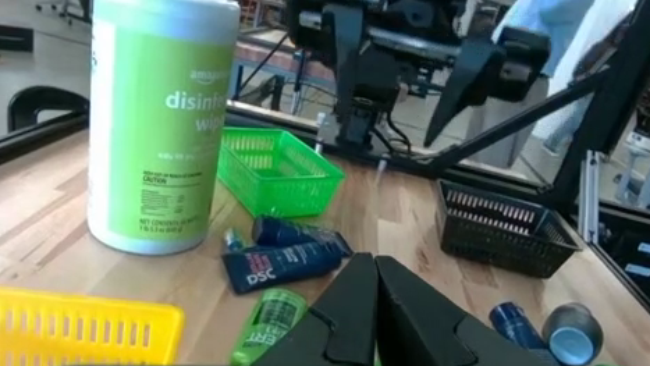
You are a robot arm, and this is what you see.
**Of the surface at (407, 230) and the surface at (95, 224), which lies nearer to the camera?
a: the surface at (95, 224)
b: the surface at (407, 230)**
a

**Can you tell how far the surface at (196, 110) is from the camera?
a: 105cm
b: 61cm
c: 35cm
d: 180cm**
c

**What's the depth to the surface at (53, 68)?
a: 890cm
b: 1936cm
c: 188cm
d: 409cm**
d

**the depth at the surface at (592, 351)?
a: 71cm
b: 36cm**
b

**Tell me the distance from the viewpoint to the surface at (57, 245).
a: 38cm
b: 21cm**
a

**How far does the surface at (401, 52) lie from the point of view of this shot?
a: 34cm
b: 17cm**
a

